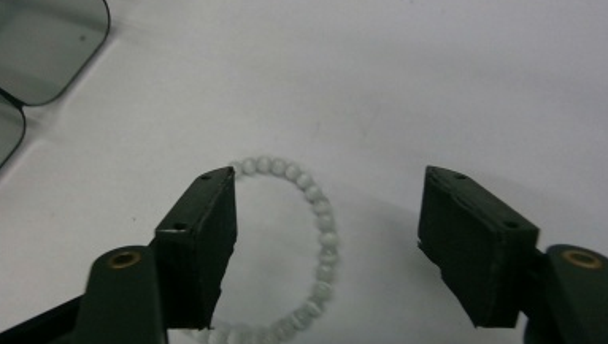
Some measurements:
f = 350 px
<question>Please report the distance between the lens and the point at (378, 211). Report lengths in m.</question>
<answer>0.121</answer>
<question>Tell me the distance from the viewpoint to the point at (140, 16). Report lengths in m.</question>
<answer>0.166</answer>
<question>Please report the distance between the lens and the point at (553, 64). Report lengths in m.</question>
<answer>0.142</answer>
